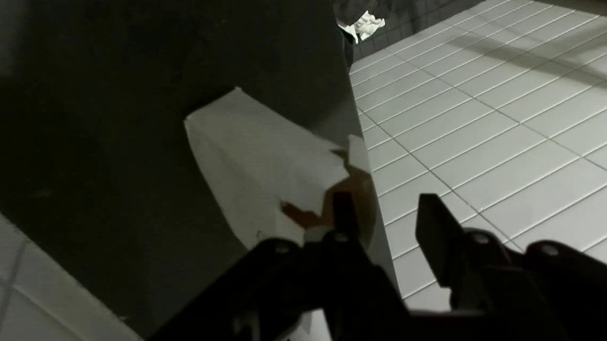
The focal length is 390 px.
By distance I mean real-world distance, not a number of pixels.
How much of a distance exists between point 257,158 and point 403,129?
2.675 ft

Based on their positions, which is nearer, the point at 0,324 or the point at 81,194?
the point at 0,324

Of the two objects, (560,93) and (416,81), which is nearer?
(560,93)

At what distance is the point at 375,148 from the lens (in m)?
0.923

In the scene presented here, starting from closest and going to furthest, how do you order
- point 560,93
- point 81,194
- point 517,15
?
point 81,194
point 560,93
point 517,15

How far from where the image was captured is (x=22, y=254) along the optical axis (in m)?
0.215

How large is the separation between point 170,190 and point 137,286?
79mm

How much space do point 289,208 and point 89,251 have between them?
0.490 ft

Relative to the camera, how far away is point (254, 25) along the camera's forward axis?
20.1 centimetres

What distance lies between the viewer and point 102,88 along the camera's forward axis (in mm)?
195

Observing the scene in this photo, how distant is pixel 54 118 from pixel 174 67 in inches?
2.43

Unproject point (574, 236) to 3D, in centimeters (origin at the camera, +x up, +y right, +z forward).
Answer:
(-10.5, 42.5, 60.3)

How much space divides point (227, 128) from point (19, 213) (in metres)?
0.126

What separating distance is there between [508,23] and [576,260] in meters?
1.267

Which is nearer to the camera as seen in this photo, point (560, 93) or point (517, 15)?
point (560, 93)

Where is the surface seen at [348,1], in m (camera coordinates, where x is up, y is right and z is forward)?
(0.456, 0.121, 1.062)

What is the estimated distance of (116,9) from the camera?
0.180 m

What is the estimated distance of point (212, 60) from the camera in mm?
203

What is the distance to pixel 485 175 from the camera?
750 mm

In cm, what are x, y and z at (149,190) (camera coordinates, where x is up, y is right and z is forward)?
(-1.2, -8.9, 23.2)

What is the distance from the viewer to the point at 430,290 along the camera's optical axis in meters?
0.611

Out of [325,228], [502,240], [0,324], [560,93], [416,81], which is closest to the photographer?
[325,228]

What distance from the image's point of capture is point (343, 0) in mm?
1060
